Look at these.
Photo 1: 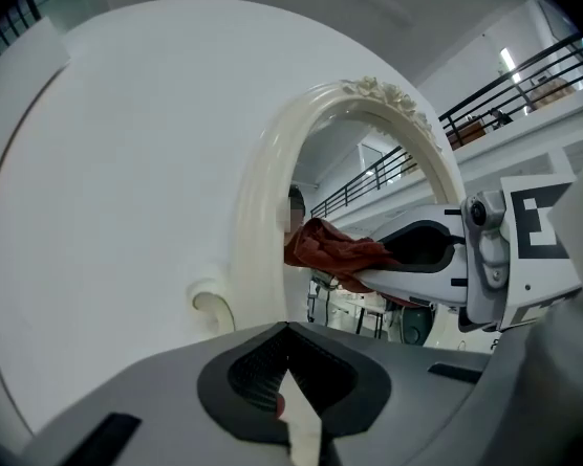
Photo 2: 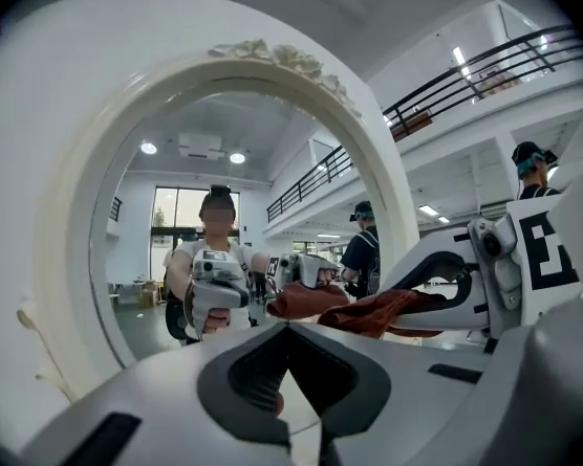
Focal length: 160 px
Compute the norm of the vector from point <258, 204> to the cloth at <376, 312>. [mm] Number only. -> 7294
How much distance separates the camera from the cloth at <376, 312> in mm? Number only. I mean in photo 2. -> 110
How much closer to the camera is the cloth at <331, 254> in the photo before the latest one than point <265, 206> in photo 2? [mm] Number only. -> 7066
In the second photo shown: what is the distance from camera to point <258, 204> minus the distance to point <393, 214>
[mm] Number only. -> 6804
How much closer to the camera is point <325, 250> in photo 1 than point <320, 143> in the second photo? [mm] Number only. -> 4585
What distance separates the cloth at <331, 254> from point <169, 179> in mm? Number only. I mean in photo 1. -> 171
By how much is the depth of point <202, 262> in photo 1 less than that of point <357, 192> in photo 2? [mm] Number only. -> 2745
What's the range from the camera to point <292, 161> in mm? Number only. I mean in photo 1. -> 157
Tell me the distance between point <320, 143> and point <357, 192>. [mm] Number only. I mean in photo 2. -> 2828
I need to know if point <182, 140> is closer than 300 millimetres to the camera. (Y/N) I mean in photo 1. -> Y
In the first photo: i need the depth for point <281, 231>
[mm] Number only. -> 143
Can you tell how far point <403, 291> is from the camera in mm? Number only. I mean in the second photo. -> 123
